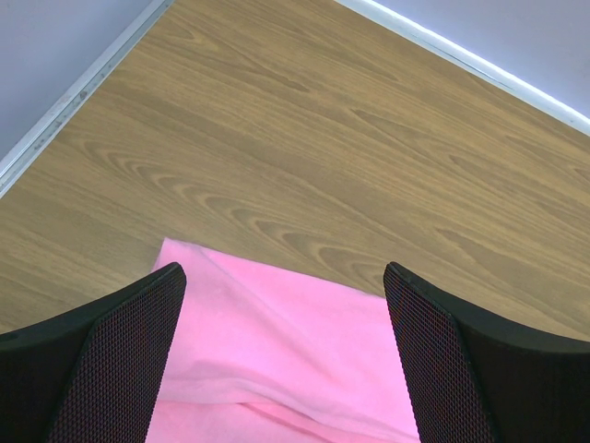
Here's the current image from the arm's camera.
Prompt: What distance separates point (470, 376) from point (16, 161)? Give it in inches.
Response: 14.8

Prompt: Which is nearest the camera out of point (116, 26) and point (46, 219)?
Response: point (46, 219)

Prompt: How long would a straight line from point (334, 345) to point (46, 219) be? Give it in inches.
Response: 10.1

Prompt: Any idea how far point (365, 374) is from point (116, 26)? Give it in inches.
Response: 17.0

